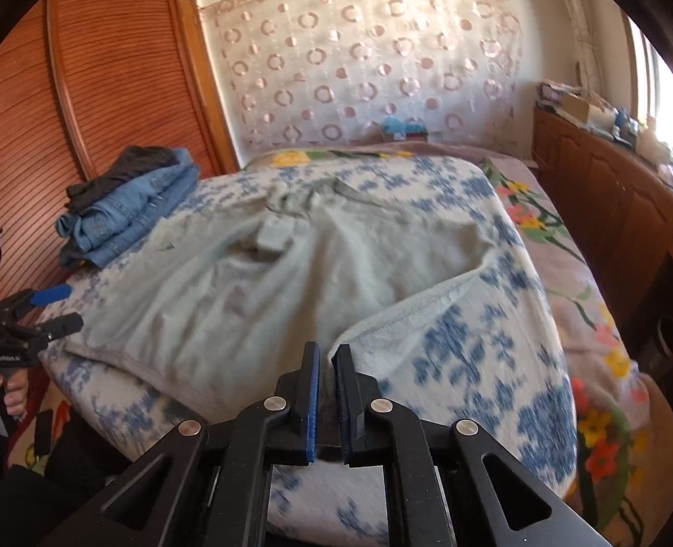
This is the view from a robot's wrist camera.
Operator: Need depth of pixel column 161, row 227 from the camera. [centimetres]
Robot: 36.1 centimetres
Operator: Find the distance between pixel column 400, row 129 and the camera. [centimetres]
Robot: 175.2 centimetres
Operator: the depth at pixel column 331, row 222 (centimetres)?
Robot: 28.4 centimetres
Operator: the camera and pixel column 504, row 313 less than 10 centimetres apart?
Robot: no
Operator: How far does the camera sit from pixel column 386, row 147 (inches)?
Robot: 50.9 inches
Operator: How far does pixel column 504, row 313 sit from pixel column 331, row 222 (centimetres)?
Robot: 18.7 centimetres
